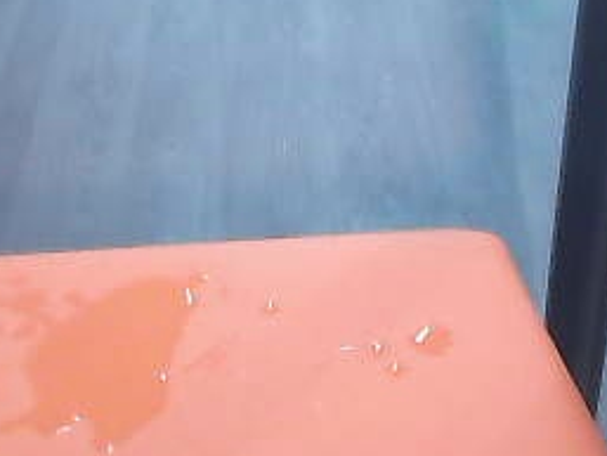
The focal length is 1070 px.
### how much further back is the point at column 586, row 8 compared to the point at column 473, row 452
I need it in centimetres. Digits only.
12.2

### Depth of the point at column 142, row 277 from the viewer, in centimetres? Digits only.
45.7

### Estimate the distance that separates the point at column 586, row 8 and the point at column 412, row 279. I need it in centimetres. Digits only.
16.1

### Estimate the camera's range to the point at column 119, row 362. I need it in centimetres. Digits only.
42.0

